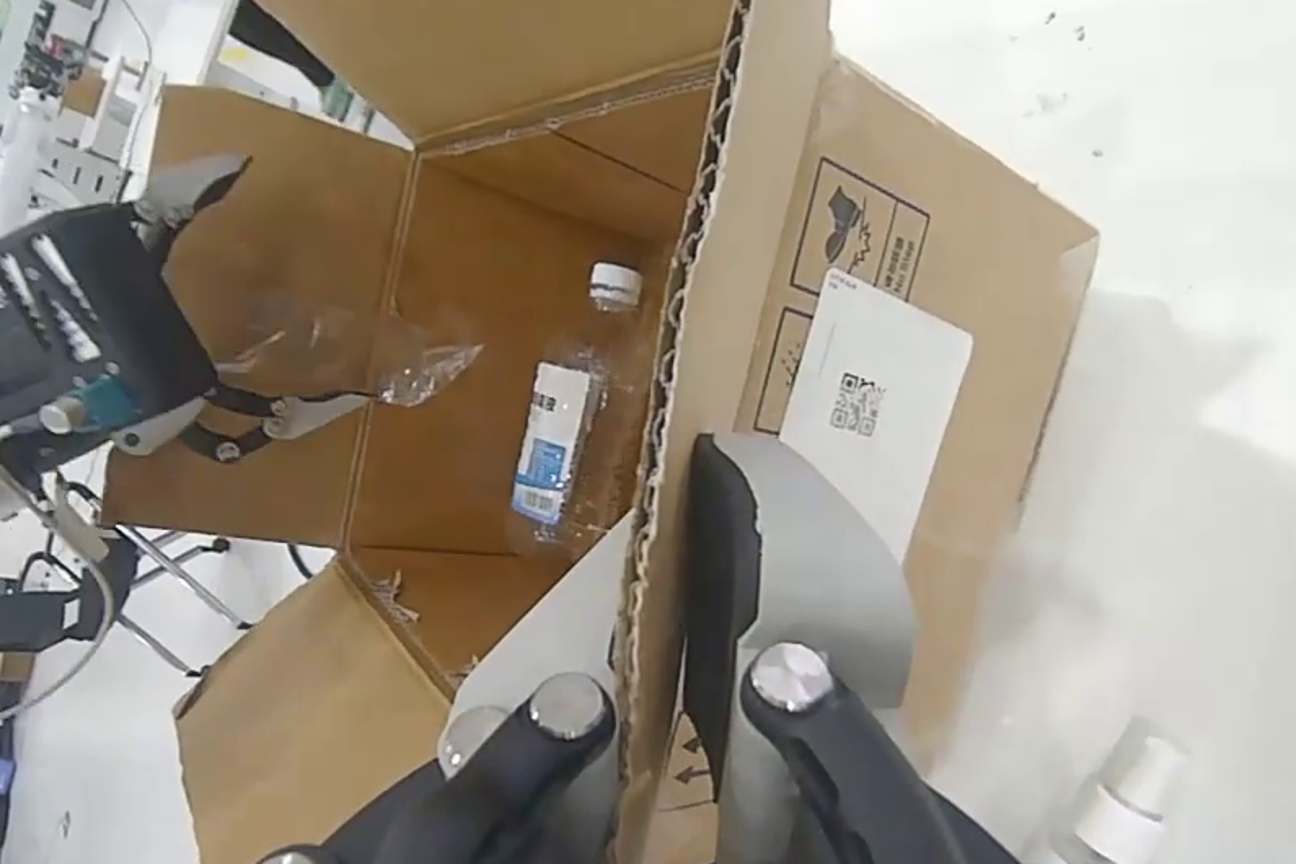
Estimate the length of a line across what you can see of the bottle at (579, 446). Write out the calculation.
Actual size ~ 17.1 cm
Edge pixels: (559, 551), (616, 265)
Apparent size = sqrt((616 - 559)**2 + (551 - 265)**2) = 292 px
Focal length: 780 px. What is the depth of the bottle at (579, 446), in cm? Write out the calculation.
Depth = focal length * actual size / apparent size = 780 * 17.1 / 292 = 45.7 cm
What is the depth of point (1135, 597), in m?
0.30
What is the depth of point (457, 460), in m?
0.47
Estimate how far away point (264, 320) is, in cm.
38.6
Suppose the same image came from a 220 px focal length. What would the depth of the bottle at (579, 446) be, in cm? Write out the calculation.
Depth = focal length * actual size / apparent size = 220 * 17.1 / 292 = 12.9 cm
